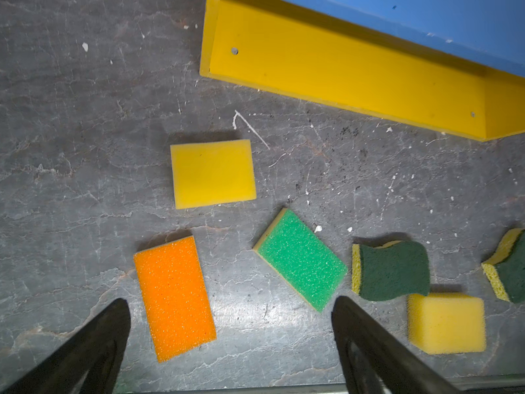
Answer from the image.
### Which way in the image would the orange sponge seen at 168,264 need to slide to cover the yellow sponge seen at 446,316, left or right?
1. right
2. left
1

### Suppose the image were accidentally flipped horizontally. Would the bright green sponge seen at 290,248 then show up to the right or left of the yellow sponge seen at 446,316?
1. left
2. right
2

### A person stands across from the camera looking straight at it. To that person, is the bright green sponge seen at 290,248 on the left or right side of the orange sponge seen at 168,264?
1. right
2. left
2

